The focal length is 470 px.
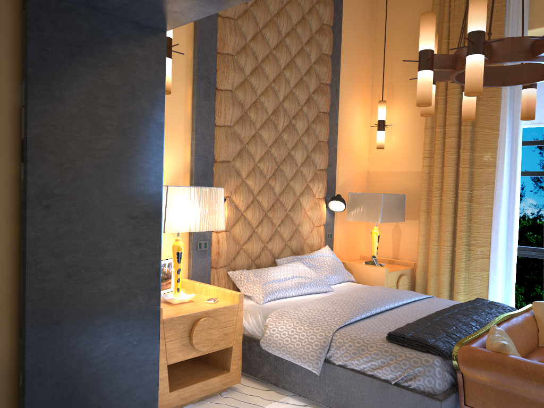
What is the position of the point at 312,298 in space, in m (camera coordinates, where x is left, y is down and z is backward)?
(-0.33, 0.71, -3.93)

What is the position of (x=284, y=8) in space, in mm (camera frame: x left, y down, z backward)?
(-115, -1888, -4323)

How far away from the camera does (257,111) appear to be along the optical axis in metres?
4.12

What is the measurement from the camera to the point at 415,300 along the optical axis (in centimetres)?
389

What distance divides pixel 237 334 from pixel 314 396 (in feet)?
2.14

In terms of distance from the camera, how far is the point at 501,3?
4.42 m

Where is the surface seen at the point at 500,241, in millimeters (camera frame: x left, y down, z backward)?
(-2167, 266, -4464)

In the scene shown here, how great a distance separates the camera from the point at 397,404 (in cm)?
266

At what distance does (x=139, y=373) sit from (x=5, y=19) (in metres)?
1.50

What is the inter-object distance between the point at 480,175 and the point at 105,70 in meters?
3.81

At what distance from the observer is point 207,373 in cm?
321

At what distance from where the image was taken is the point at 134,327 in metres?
2.06

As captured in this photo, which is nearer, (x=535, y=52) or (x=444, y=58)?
(x=535, y=52)

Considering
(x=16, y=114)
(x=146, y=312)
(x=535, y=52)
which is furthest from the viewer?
(x=535, y=52)

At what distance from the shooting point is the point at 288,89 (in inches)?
173

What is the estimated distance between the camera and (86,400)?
1.92 metres

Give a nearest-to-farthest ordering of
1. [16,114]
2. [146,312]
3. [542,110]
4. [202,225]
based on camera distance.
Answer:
[16,114], [146,312], [202,225], [542,110]

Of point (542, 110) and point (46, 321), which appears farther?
point (542, 110)

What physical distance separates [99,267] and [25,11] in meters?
0.99

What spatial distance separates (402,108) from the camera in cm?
531

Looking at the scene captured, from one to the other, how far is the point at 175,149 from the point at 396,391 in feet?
7.56

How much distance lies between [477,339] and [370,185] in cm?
304

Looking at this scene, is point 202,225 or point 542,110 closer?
point 202,225
